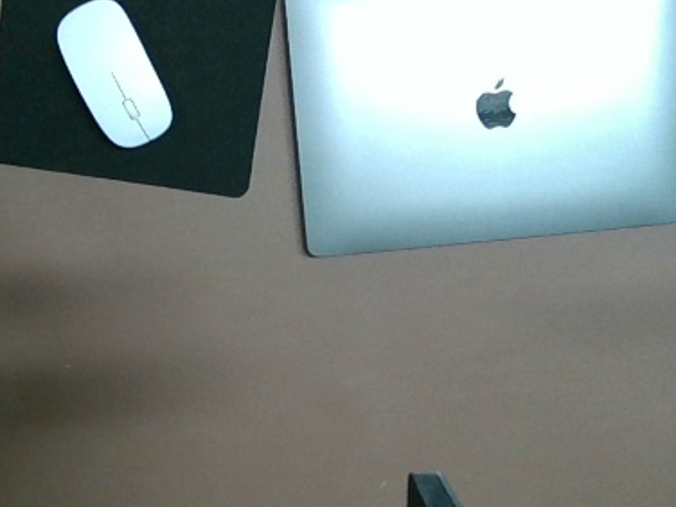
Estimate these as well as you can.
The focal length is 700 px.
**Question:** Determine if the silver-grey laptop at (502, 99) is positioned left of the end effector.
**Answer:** No

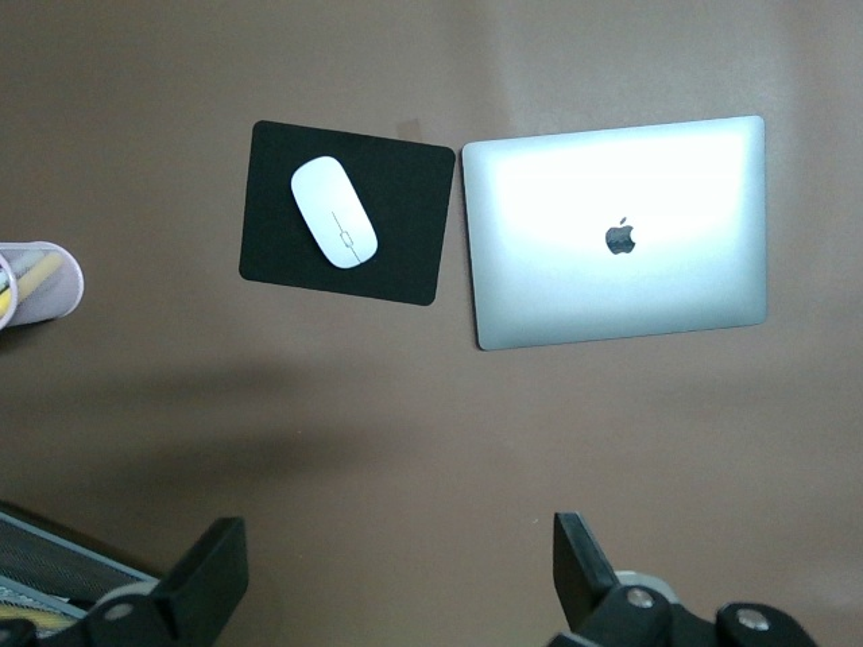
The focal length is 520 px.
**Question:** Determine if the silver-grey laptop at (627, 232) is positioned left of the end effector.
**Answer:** No

